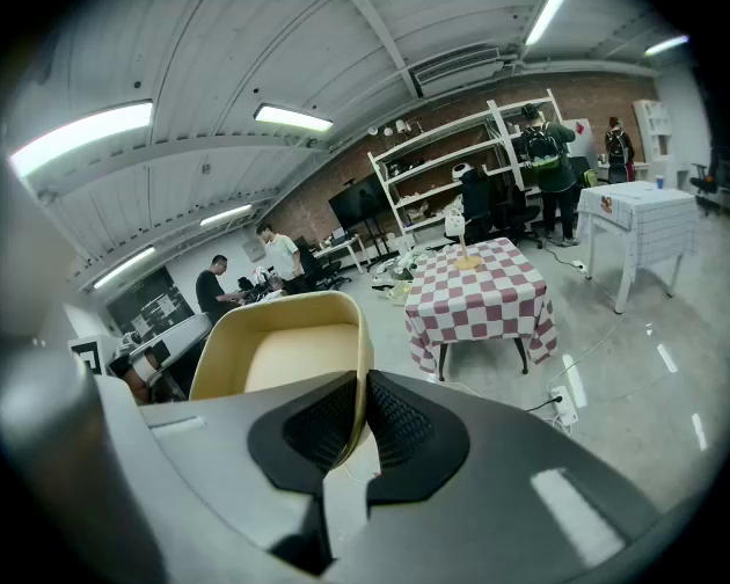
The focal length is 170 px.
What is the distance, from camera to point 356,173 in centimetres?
310.2

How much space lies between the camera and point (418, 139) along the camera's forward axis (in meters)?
1.943

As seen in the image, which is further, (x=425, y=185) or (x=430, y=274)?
(x=425, y=185)

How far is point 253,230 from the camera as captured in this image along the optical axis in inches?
199.00

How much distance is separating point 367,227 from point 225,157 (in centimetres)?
270.5

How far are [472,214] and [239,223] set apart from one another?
5.733m

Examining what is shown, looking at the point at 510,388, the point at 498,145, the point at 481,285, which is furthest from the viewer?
the point at 498,145

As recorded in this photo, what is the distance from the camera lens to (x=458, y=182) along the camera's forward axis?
2.056 metres

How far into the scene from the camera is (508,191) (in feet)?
5.295

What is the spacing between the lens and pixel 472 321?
2.202ft

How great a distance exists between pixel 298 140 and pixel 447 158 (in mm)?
2410

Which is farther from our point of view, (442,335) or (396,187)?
(396,187)

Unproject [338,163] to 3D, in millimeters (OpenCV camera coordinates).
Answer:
(-552, -2649, 3117)

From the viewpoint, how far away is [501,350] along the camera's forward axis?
3.259ft

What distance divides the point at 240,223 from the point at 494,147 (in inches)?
246.76

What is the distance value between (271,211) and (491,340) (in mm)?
5699

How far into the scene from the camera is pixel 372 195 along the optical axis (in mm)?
2850

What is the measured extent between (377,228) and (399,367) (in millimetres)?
2947

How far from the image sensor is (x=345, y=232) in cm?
358.1

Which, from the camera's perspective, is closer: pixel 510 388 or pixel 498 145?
pixel 510 388

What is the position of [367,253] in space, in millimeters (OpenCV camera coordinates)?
(65, -894, 3958)

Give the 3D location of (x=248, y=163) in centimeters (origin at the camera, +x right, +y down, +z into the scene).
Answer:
(-199.1, -215.8, 224.3)

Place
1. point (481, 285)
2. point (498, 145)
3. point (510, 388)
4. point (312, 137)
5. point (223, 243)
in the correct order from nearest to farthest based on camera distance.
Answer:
point (481, 285) < point (510, 388) < point (498, 145) < point (312, 137) < point (223, 243)
